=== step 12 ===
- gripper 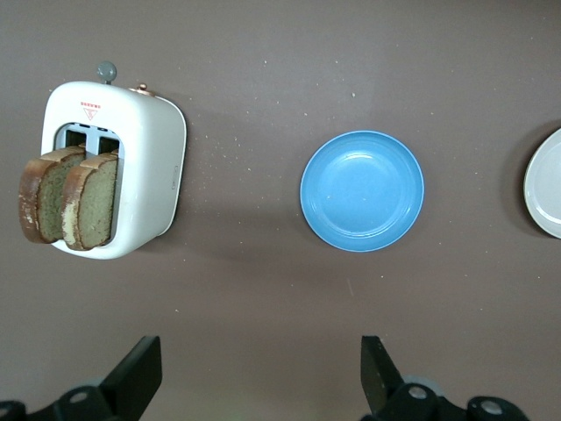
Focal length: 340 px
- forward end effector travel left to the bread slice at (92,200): 9 in
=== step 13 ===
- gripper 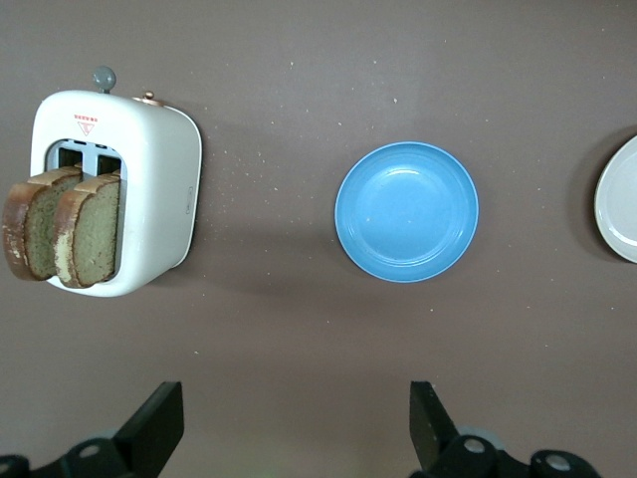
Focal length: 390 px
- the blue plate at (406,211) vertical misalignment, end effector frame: up 3 in
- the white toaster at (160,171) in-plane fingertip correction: left 7 in; up 5 in
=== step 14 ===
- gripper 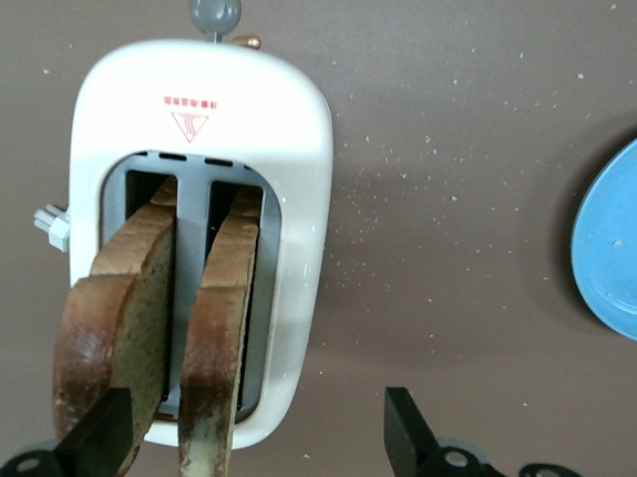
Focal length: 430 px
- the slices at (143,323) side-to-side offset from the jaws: left 2 in
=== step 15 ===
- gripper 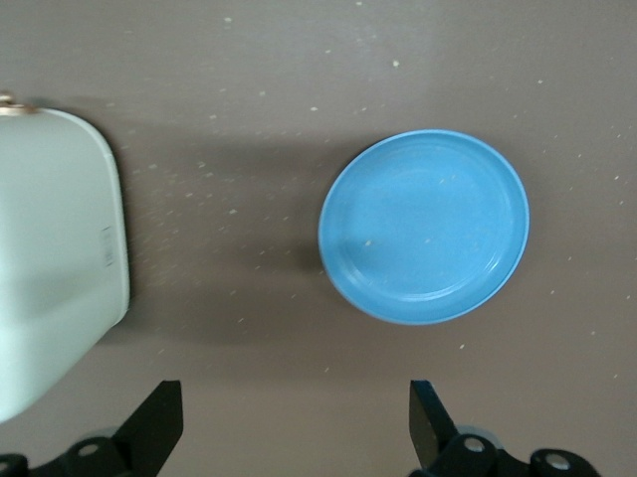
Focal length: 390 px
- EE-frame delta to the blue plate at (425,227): right 4 in; up 2 in; forward 9 in
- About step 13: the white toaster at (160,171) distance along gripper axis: 11 in
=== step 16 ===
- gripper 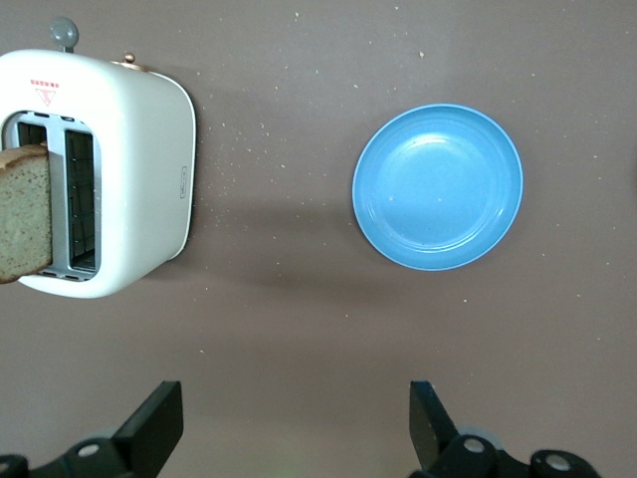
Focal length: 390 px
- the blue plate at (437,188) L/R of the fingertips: right
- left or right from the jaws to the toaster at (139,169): left
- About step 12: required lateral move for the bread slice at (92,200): left
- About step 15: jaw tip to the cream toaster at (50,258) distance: 9 in
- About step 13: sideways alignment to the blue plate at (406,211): right 5 in
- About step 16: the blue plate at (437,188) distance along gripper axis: 13 in
